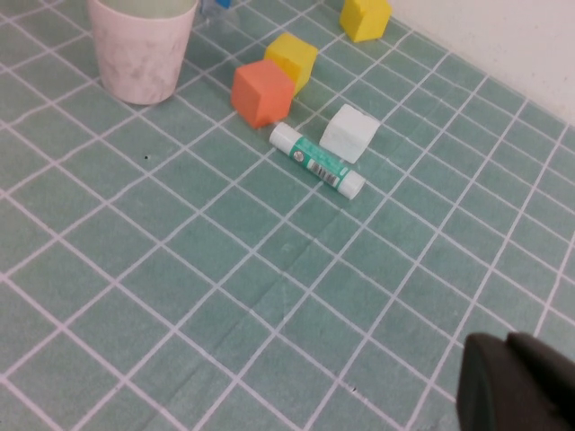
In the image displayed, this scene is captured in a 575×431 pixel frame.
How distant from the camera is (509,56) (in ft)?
1.942

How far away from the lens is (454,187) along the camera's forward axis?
48.4 cm

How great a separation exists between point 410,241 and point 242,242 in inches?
5.39

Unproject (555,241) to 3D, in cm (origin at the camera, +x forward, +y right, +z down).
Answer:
(47.6, 23.8, 1.6)

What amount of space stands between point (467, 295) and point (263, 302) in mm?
160

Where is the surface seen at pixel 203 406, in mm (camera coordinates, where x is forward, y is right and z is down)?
(313, -45, 106)

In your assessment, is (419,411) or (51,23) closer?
(419,411)

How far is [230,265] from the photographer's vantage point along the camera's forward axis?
37.3cm

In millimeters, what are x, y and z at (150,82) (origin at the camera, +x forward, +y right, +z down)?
(424, -102, -110)

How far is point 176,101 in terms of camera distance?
457 millimetres

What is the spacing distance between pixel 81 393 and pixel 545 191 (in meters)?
0.434

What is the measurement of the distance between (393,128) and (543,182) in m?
0.153

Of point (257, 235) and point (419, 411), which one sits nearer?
point (419, 411)

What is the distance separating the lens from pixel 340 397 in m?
0.336

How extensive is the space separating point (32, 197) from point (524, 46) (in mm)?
502

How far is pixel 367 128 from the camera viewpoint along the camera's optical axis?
45.3cm

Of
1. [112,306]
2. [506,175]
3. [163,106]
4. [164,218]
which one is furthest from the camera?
[506,175]

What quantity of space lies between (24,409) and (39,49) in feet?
0.969

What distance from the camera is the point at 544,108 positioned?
600 millimetres

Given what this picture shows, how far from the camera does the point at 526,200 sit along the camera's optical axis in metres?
0.499

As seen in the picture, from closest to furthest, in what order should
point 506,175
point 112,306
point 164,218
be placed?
point 112,306 < point 164,218 < point 506,175

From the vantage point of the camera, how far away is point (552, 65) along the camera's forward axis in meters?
0.575

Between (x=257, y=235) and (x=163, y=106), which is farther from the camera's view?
(x=163, y=106)
